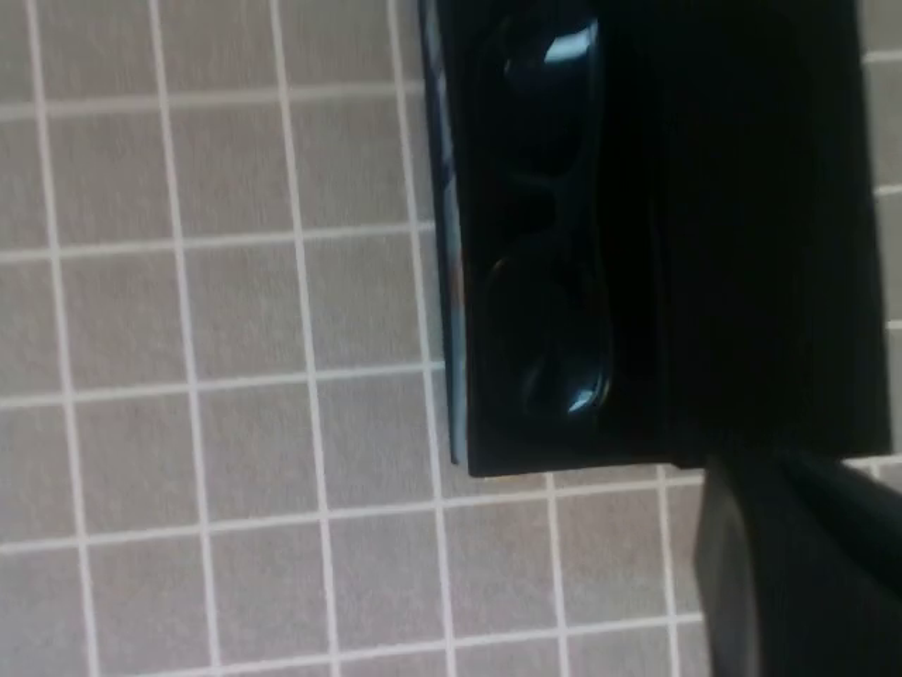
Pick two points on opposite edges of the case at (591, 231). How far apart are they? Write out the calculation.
Physical size ≈ 13.7 cm
Edge pixels: (439, 241), (873, 213)
Apparent size = √((873 − 439)² + (241 − 213)²) = 435 px
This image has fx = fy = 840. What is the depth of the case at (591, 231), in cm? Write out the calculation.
Depth = focal length × physical size ÷ apparent size = 840 × 13.7 ÷ 435 = 26.5 cm
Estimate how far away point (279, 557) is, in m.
0.286
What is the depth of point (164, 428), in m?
0.282
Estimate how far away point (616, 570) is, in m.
0.296
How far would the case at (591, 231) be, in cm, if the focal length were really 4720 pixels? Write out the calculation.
Depth = focal length × physical size ÷ apparent size = 4720 × 13.7 ÷ 435 = 148.7 cm
